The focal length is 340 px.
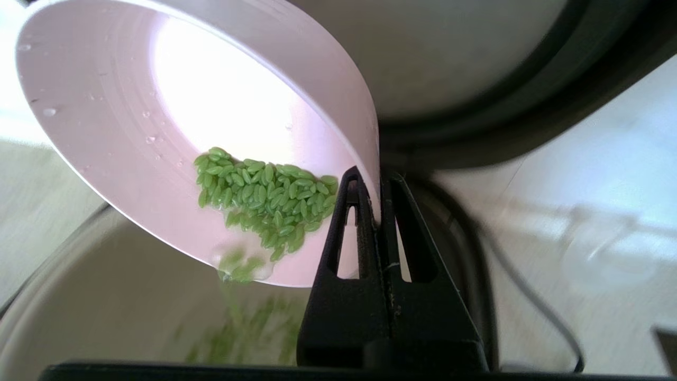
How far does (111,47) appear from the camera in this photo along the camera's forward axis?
13.5cm

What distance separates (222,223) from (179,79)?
7.7 centimetres

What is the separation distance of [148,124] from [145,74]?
2.6 centimetres

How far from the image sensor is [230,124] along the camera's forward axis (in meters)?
0.173

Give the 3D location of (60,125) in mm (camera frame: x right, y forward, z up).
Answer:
(-116, 140, 27)

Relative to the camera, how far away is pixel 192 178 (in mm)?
189

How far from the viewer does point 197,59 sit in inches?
5.83

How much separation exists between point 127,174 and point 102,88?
4.3 centimetres

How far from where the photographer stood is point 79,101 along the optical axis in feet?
0.466

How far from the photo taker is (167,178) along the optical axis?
0.183 meters

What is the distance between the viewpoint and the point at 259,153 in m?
0.181

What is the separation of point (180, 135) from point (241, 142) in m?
0.034

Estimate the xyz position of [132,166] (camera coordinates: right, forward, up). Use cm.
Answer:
(-10.4, 17.1, 1.2)

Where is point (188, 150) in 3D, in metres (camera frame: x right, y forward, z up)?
(-0.083, 0.185, 0.022)

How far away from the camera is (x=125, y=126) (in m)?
0.163

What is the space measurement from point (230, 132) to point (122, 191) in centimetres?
6.0

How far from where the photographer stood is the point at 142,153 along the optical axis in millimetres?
173

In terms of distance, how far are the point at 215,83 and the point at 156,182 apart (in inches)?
2.52
